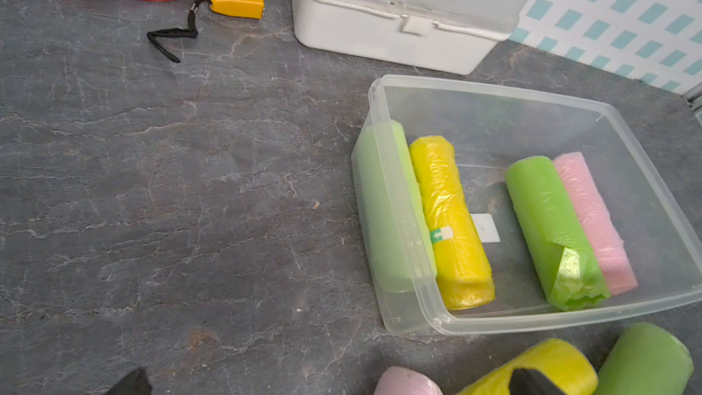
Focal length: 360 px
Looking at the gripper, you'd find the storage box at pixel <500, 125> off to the right in this shot.
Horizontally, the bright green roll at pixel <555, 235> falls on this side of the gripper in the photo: right
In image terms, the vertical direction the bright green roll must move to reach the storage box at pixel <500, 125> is up.
